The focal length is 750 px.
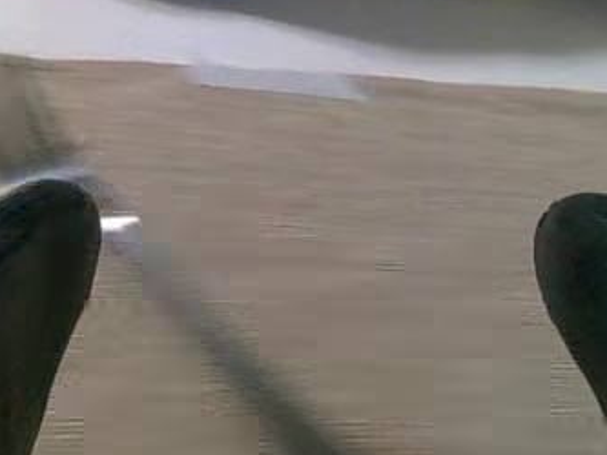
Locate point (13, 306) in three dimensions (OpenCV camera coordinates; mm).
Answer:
(-30, 8, 75)

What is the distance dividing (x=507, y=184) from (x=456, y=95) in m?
0.059

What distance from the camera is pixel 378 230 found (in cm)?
21.1

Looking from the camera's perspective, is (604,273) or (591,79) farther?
(591,79)

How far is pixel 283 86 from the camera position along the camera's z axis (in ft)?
0.897

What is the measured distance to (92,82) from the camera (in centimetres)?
25.9

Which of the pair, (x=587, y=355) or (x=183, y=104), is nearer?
(x=587, y=355)

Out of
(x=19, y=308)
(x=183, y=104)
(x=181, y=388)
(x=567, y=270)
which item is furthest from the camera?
(x=183, y=104)

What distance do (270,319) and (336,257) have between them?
30 millimetres

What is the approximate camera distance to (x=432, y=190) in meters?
0.230

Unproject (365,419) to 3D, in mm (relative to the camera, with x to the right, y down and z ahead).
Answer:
(13, 40, 160)

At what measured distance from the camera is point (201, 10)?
0.323m

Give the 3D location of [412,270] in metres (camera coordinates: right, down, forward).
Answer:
(0.029, 0.011, 0.199)

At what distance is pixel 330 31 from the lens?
12.55 inches

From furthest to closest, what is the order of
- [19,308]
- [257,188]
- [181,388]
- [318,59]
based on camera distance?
[318,59], [257,188], [181,388], [19,308]

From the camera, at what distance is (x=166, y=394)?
0.157 meters

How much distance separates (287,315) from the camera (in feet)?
0.591

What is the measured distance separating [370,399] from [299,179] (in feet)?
0.272

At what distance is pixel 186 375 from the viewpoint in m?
0.162

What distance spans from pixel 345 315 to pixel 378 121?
0.324 feet

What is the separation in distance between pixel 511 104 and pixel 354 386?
6.15 inches

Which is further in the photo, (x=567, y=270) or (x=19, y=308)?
(x=567, y=270)

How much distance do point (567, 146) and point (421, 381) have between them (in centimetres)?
12.9
